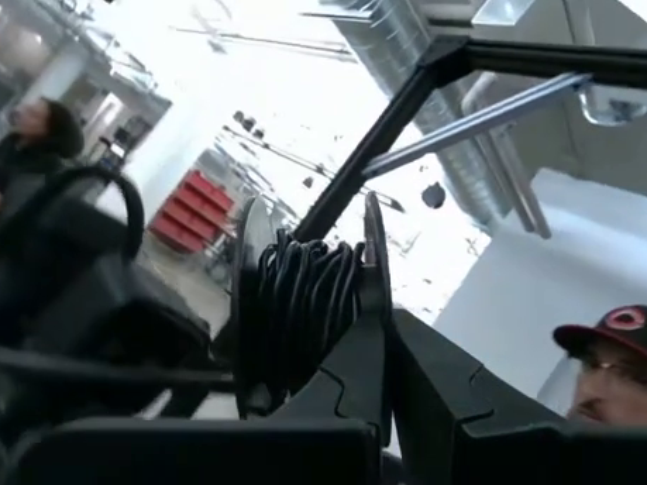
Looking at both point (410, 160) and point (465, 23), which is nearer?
point (410, 160)

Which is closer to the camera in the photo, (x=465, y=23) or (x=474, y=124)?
(x=474, y=124)

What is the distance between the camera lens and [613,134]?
106.82 inches

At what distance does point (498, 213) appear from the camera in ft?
12.07

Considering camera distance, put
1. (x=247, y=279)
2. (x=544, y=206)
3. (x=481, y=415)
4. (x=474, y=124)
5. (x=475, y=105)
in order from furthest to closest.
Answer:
(x=544, y=206) → (x=475, y=105) → (x=474, y=124) → (x=247, y=279) → (x=481, y=415)

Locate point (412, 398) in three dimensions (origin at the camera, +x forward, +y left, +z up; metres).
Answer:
(0.077, -0.015, -0.027)

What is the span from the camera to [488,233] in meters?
3.63

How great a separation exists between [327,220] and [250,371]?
1.703 feet

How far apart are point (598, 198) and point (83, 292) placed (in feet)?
11.88

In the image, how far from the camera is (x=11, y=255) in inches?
7.97

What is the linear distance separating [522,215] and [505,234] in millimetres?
230

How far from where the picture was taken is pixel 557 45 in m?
0.53

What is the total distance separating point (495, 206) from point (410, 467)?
3.82 meters

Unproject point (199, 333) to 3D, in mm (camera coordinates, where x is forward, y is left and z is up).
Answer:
(196, 53, -39)

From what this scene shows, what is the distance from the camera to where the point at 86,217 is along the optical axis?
8.30 inches

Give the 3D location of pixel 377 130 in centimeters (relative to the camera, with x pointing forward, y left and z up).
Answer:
(64.4, -7.6, 15.8)

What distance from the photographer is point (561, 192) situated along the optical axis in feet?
11.00

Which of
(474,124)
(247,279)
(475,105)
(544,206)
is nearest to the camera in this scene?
(247,279)

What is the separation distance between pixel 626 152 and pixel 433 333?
10.862ft

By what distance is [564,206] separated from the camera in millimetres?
3293

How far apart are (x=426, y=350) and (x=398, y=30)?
9.469 feet

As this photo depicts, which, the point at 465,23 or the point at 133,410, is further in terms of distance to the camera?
the point at 465,23

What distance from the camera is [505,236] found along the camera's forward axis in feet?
11.42
